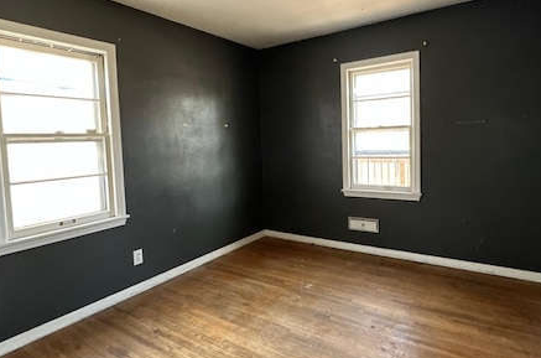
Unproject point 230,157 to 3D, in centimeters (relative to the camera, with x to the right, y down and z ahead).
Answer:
(-46, -25, 429)

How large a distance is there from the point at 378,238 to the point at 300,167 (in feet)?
4.29

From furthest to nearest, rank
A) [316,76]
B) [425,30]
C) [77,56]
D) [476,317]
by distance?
[316,76] > [425,30] > [77,56] > [476,317]

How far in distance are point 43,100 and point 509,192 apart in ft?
12.7

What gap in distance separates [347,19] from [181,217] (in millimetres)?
2632

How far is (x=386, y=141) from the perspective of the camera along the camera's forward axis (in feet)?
12.4

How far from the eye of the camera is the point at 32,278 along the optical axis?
8.32 feet

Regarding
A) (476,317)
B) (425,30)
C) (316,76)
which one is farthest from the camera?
(316,76)

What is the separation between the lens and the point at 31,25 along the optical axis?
254cm

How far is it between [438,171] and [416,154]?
0.28m

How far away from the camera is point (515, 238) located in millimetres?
3024

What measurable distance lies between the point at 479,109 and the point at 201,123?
109 inches

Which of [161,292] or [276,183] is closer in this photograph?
[161,292]

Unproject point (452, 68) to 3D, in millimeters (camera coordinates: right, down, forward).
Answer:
(1740, -1043, 3265)

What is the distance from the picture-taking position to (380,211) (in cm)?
383

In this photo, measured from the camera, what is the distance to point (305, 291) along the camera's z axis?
3045 mm

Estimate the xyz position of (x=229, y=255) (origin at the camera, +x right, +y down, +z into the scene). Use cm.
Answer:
(-47, 91, 412)

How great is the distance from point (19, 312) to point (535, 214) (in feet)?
13.4

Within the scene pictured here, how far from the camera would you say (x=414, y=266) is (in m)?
3.46

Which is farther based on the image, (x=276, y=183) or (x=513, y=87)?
(x=276, y=183)

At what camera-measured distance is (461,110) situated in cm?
324

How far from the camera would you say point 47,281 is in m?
2.61
